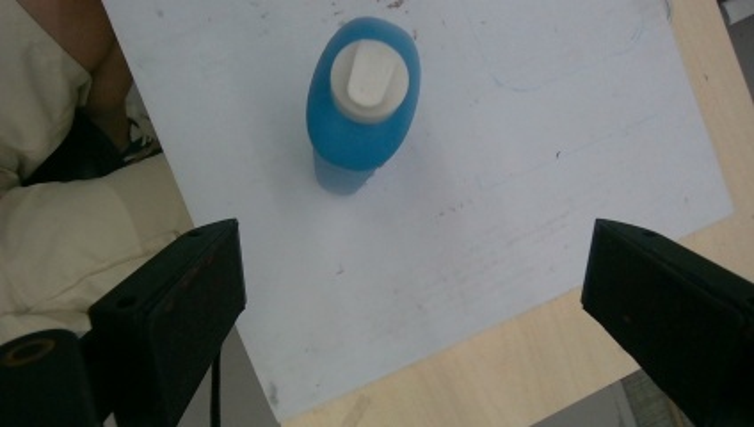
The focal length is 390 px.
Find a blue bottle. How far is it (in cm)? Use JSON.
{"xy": [367, 73], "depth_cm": 15.0}
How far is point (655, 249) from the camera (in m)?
0.078
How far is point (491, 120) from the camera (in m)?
0.364
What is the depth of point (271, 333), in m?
0.335
